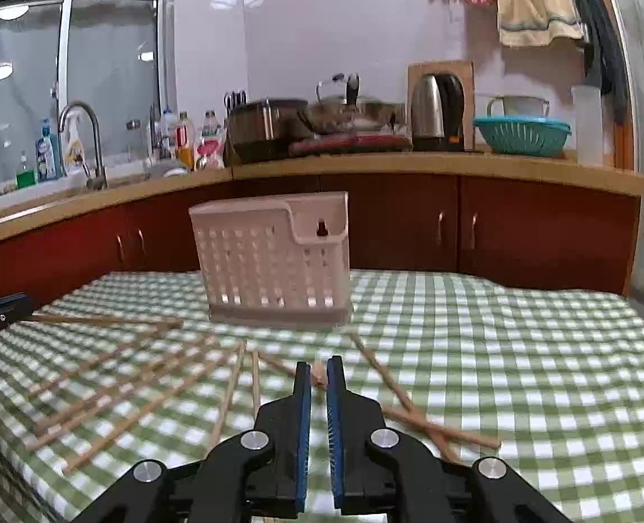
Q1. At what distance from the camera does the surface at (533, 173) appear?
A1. About 521 millimetres.

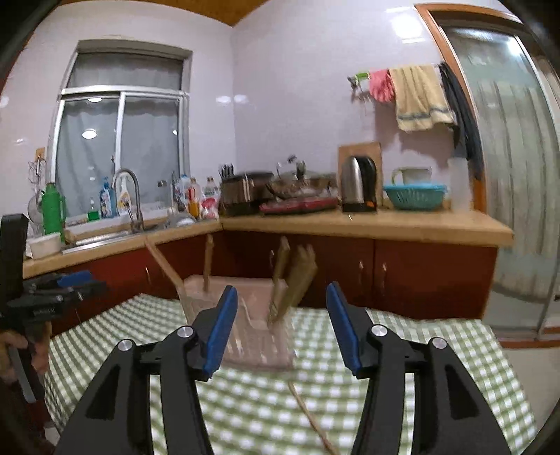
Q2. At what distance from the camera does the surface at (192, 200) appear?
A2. About 1275 millimetres.

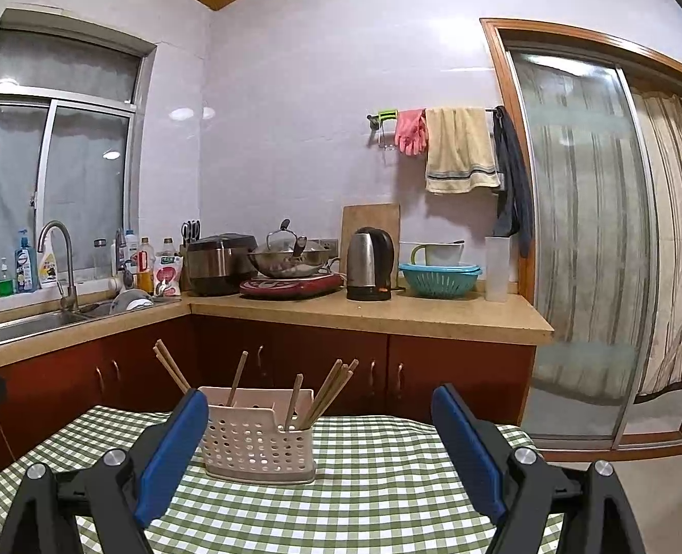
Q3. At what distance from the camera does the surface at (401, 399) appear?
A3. About 764 millimetres.

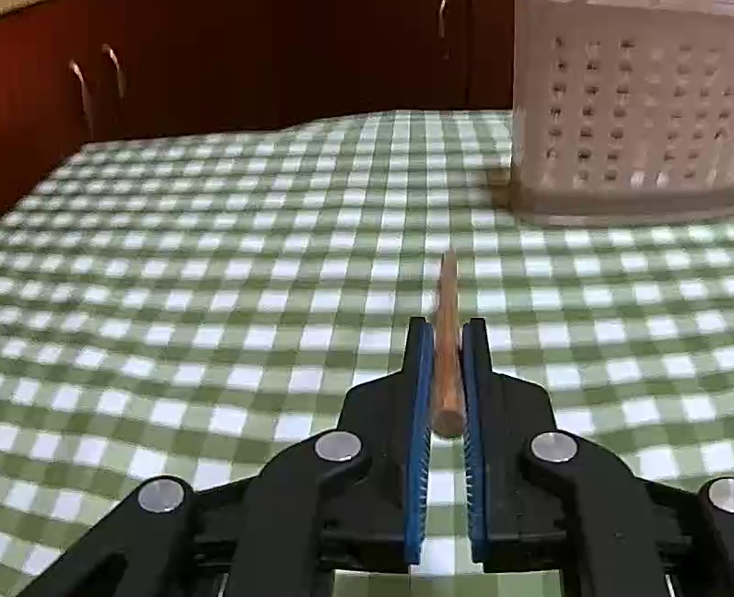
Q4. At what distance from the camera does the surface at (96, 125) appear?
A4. About 634 millimetres.

